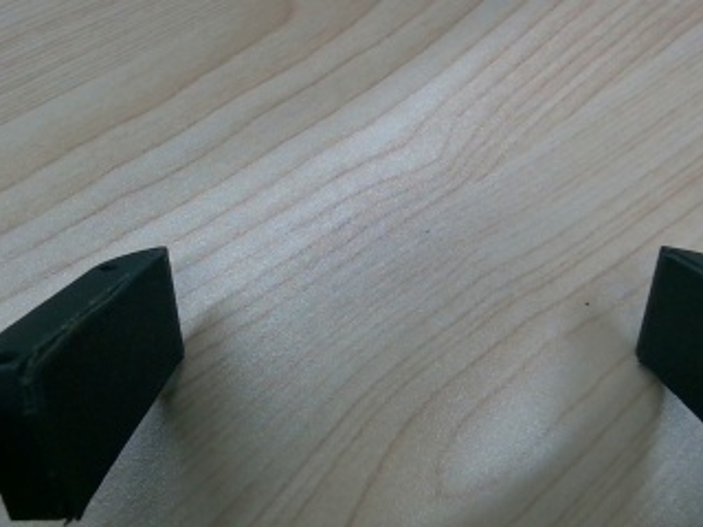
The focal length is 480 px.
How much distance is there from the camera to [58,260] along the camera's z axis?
0.100 metres

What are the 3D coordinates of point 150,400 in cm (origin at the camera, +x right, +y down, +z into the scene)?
(-3.0, 2.1, 7.3)

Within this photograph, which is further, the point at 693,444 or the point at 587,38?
the point at 587,38

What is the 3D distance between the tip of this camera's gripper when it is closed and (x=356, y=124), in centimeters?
3.7

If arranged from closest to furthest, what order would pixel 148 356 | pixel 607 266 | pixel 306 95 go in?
pixel 148 356, pixel 607 266, pixel 306 95

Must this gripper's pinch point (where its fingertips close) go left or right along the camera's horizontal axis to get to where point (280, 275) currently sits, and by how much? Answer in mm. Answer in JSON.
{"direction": "left", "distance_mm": 28}

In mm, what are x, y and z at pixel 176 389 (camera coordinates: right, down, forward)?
(-32, 23, 88)

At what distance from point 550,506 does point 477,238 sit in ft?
0.167

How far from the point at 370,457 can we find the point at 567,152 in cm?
7.9

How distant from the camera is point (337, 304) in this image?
0.094 metres

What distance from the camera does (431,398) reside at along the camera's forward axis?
8.6 centimetres

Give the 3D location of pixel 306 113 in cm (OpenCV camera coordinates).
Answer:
(-1.1, -3.6, 11.4)

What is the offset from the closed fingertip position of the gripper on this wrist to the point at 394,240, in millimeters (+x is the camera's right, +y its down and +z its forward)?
(-5, -7, -12)

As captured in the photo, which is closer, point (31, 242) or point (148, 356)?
point (148, 356)

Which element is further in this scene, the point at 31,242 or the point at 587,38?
the point at 587,38

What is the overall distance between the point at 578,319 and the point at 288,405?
0.189 feet

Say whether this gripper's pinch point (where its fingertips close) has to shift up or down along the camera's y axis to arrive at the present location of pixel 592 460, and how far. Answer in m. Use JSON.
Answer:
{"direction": "down", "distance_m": 0.032}

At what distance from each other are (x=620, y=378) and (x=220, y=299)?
7.8 centimetres

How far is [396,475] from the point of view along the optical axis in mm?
81

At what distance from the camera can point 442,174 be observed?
4.16 inches

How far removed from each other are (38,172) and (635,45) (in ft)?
0.489

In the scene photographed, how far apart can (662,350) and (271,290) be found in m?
0.070

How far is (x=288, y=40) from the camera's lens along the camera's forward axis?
12.4cm

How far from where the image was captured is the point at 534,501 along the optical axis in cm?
7.9

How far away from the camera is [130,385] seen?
0.069 m

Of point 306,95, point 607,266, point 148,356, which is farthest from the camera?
point 306,95

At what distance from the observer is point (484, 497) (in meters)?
0.079
